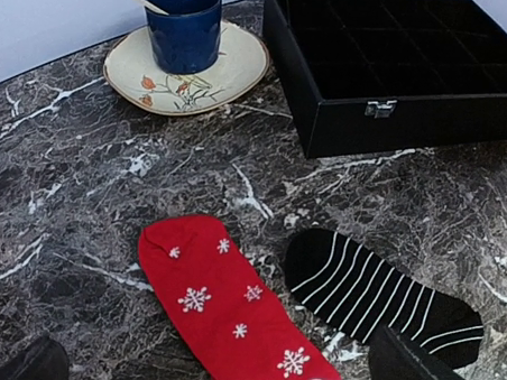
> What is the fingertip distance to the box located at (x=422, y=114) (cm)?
34.4 centimeters
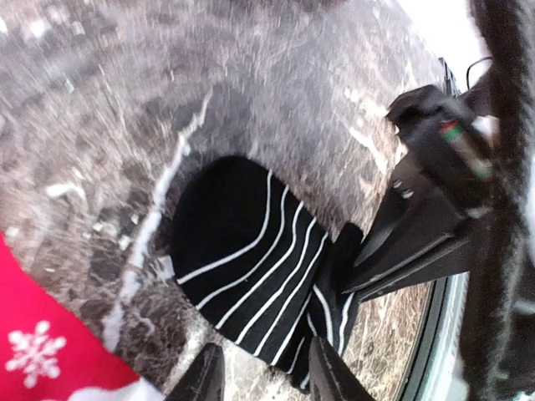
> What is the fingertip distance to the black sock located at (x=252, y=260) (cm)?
4.7 centimeters
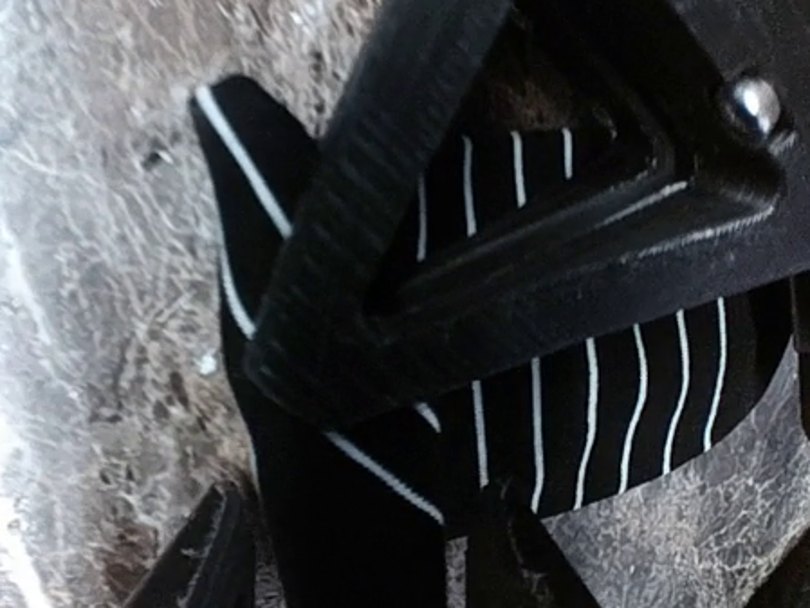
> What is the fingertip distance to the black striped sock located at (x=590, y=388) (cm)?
5.7 centimeters
